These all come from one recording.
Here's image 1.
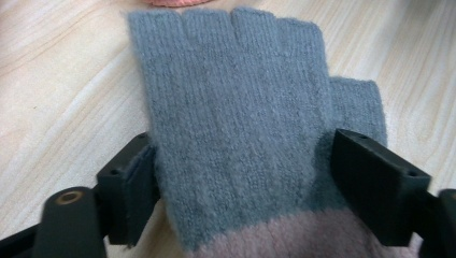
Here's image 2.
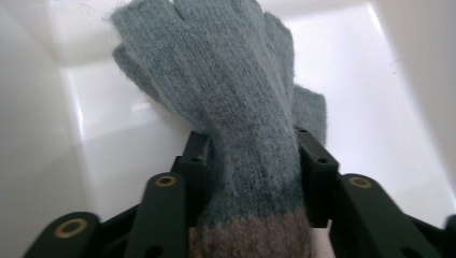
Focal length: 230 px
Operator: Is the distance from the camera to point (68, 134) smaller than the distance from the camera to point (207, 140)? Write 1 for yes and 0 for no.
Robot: 0
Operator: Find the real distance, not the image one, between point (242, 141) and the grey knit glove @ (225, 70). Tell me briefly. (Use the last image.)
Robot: 2.5 cm or so.
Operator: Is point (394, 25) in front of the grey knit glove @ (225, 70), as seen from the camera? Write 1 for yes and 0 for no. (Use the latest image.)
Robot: 0
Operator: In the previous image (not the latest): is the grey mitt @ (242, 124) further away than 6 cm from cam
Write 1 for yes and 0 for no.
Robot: 1
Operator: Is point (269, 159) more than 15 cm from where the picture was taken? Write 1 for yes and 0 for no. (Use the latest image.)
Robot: 0
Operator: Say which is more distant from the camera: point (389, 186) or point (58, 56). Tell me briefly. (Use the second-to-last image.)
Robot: It's point (58, 56).
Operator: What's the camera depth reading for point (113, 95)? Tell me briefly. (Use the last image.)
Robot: Approximately 14.0 cm.
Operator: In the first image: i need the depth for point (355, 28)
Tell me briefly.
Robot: I'd estimate 14.4 cm.
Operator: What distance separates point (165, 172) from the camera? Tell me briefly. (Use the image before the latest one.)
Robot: The camera is 7.8 cm from point (165, 172).
